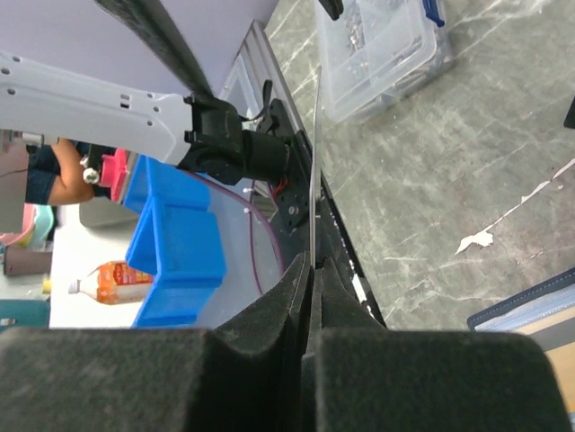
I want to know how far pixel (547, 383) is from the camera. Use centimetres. 2.8 centimetres
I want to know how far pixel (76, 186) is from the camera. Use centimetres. 140.0 centimetres
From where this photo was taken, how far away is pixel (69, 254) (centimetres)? 278.6 centimetres
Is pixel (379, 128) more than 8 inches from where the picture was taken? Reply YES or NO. YES
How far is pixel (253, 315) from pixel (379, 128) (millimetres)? 344 millimetres
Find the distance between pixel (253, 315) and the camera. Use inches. 3.5 inches
